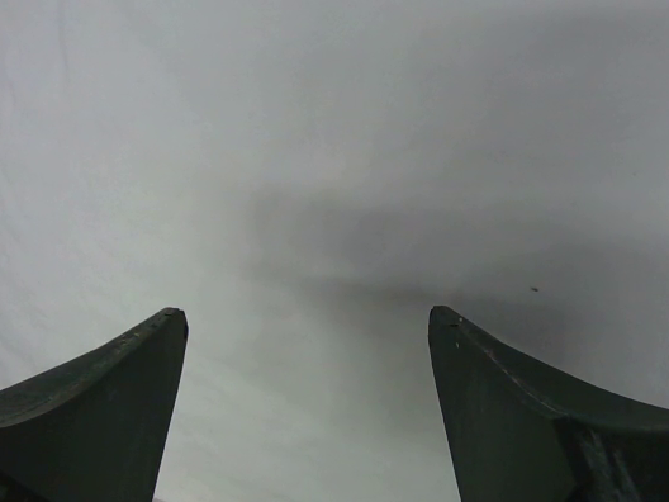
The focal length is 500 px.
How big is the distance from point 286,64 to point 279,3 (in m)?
0.018

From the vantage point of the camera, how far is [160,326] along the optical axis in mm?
126

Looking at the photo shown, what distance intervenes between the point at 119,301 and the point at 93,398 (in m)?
0.171

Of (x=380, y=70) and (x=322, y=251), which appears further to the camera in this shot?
(x=322, y=251)

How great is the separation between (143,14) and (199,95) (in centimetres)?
3.9

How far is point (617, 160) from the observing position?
4.84 inches

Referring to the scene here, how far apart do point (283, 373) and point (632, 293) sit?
0.425 ft

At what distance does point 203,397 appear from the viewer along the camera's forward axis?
0.774 feet

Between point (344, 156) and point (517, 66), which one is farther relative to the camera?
point (344, 156)

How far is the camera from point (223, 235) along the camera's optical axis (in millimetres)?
197

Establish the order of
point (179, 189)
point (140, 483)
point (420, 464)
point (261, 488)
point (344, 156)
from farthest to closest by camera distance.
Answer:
point (261, 488) > point (179, 189) > point (420, 464) > point (344, 156) > point (140, 483)

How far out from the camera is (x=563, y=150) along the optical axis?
0.420 feet

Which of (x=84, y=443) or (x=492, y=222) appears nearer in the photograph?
(x=84, y=443)

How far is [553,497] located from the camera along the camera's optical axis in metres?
0.069

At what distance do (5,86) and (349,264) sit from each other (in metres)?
0.204

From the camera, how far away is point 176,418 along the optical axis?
25.3cm

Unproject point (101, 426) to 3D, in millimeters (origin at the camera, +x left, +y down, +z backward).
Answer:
(44, 33, -93)

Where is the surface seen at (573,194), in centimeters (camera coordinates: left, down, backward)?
(-6.2, -1.5, -13.0)

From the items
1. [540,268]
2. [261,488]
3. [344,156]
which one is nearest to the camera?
[540,268]

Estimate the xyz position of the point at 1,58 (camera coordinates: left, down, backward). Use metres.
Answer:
(0.164, -0.094, -0.239)

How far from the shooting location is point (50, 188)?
25.0 centimetres

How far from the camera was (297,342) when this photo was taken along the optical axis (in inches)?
7.66
